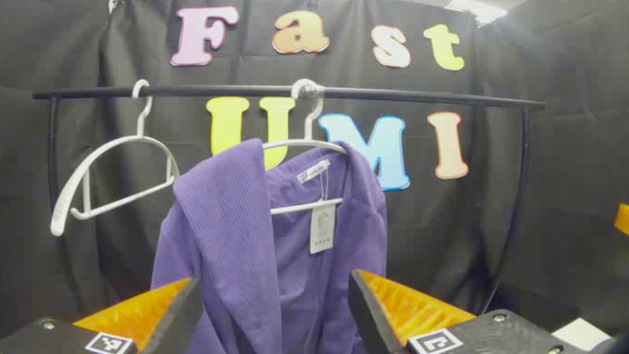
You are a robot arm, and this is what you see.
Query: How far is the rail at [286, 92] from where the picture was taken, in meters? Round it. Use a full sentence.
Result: Along the camera's viewing axis, the rail at [286, 92] is 0.40 meters out.
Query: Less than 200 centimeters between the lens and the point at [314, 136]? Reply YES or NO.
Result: YES
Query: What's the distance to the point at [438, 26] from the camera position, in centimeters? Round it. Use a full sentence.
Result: The point at [438, 26] is at a depth of 119 centimeters.
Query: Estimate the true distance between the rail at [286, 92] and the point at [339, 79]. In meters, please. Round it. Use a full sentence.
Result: In the real scene, the rail at [286, 92] and the point at [339, 79] are separated by 0.79 meters, point to point.
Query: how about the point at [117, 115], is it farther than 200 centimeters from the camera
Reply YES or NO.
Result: NO
